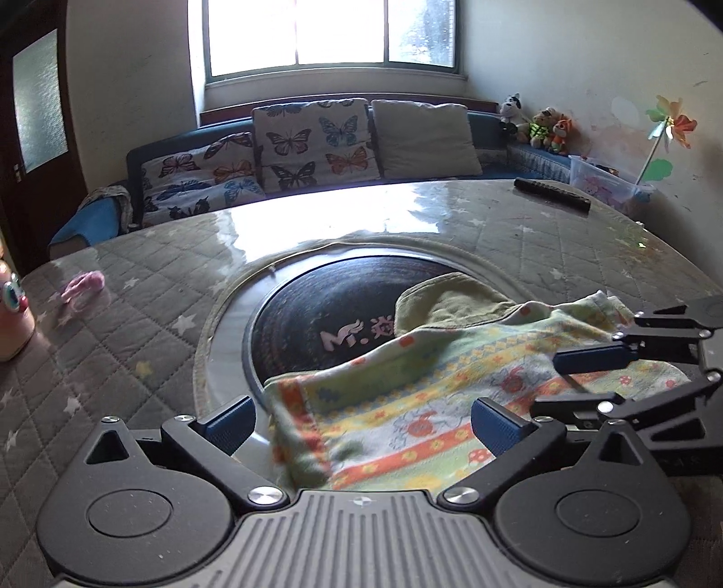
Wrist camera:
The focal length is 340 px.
Q: Which is the more faraway one, point (529, 261) or point (408, 215)?
A: point (408, 215)
Q: Estimate, in the real 3D scene, the distance from point (492, 46) to point (408, 215). (in m)
A: roughly 2.53 meters
Q: Work out how much farther point (497, 125) lies from the camera than point (301, 137) does. (in m)
A: roughly 0.30 meters
Q: Please estimate how far point (529, 261) lies from point (123, 113). (in m)
A: roughly 2.04 meters
Q: the depth at point (123, 113)? (in m)
A: roughly 1.22 meters
